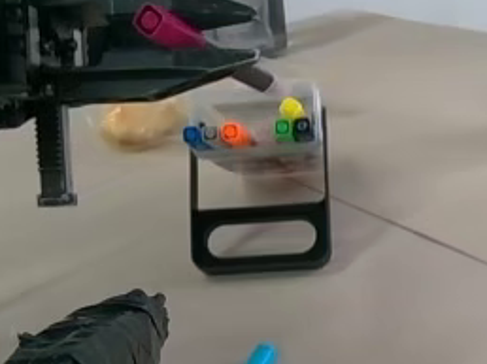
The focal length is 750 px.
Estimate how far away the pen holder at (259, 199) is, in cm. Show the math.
Physical size ≈ 9.8 cm
Edge pixels: (252, 94), (264, 272)
Size in the image = sqrt((264 - 252)^2 + (272 - 94)^2) = 178 px
Depth = focal length * physical size / size in the image = 750 * 9.8 / 178 = 41.3 cm
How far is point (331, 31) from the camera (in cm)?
86.8
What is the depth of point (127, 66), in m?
0.268
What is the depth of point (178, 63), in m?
0.272
